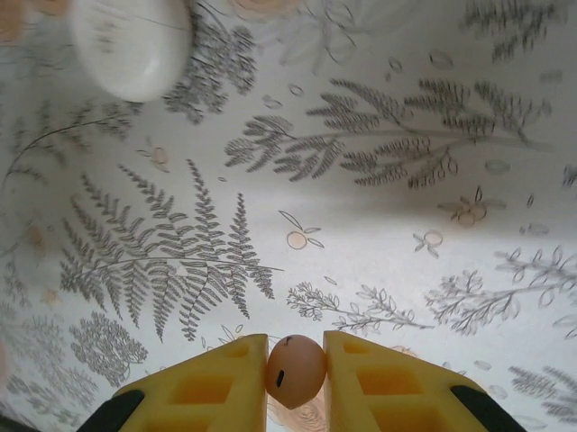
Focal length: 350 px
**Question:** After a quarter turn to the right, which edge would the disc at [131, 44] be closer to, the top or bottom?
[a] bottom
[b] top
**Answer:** b

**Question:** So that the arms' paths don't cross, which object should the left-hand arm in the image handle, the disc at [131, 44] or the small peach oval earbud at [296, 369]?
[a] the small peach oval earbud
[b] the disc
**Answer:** b

